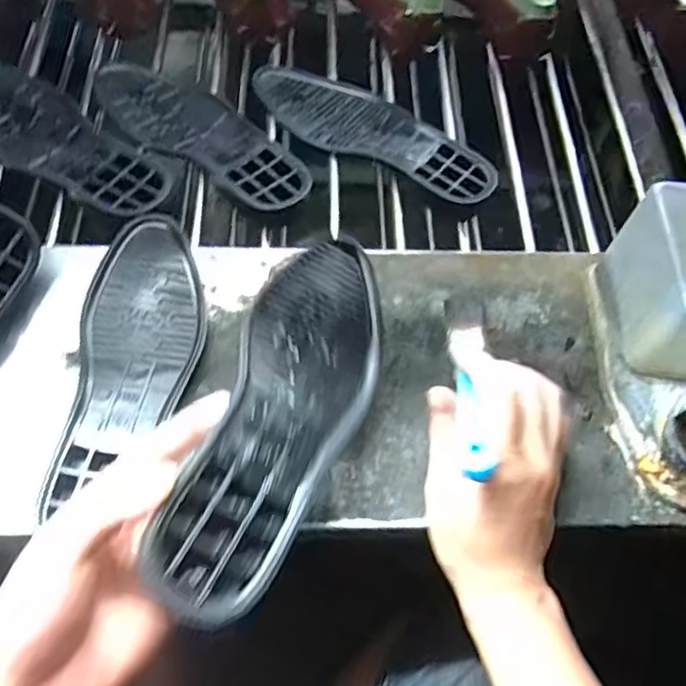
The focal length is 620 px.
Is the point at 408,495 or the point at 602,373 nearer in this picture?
the point at 408,495

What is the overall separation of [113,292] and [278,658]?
0.445 meters

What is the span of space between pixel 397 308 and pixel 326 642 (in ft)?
1.302

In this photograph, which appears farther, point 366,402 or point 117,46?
point 117,46

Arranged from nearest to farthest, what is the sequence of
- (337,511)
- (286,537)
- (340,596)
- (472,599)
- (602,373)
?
(286,537)
(472,599)
(337,511)
(602,373)
(340,596)

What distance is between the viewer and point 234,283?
0.513 metres

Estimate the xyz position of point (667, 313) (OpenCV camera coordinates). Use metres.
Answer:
(0.211, -0.019, 0.405)

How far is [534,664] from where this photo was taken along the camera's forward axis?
36.0 cm

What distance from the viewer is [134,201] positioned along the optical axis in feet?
1.841

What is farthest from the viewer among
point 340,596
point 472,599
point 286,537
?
point 340,596

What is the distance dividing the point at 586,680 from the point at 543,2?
66.4 centimetres

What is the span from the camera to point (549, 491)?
378 mm

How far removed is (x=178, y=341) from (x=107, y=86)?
339mm

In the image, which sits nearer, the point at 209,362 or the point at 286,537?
the point at 286,537

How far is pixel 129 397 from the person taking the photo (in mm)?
440

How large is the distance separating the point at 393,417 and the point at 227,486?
0.163 m

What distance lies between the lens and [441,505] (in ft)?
1.280

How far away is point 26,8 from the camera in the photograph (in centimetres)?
81.6

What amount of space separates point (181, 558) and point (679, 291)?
13.21 inches

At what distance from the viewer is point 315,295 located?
0.436 metres

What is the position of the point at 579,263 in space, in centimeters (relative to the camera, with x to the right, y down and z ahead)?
(20.2, -6.8, 53.1)

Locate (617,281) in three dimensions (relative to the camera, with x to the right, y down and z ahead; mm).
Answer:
(212, -48, 480)

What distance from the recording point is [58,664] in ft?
0.986
